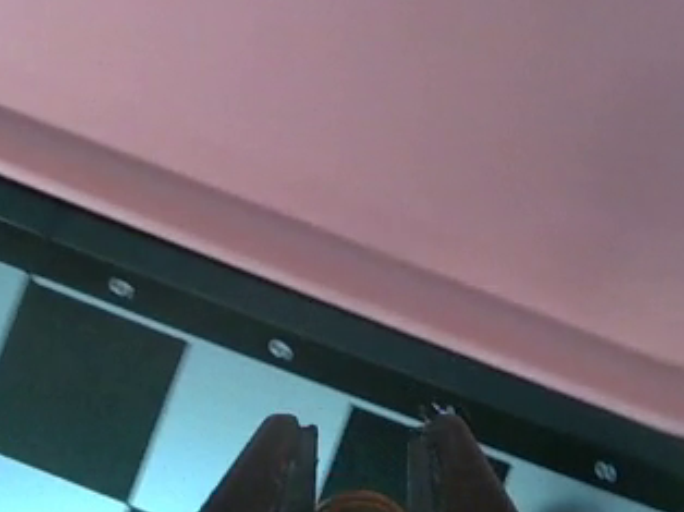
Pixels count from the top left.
1. closer one? point <229, 347> / point <452, 434>
Reply in plain English.
Point <452, 434>.
2. distance camera point <114, 99>
Reply in plain English.
172 millimeters from the camera.
3. What distance separates point <68, 86> from the camera? Reply in plain English.
The depth is 172 millimeters.
4. What's the distance from my viewpoint to point <482, 319>? Reply in plain English.
Around 169 millimeters.
